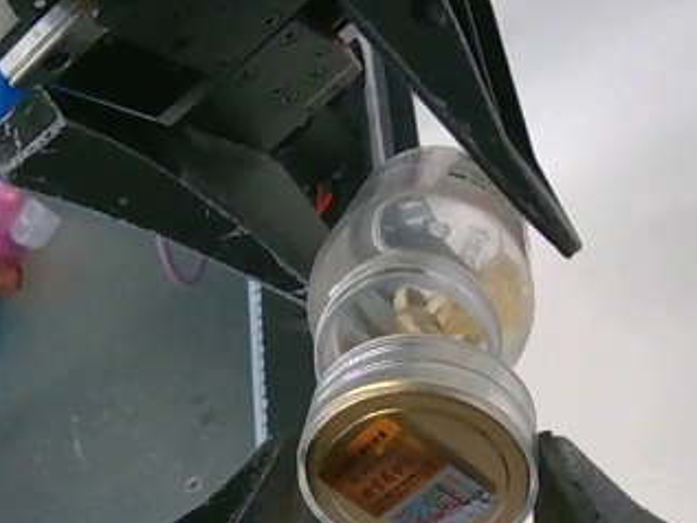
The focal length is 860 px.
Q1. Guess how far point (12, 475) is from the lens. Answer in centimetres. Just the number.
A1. 75.6

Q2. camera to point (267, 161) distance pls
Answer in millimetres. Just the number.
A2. 259

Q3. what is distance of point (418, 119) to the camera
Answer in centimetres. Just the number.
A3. 65.9

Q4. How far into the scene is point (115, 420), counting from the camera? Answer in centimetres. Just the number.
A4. 71.1

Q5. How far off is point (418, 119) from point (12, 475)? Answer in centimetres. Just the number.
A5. 46.2

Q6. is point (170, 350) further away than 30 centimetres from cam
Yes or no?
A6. yes

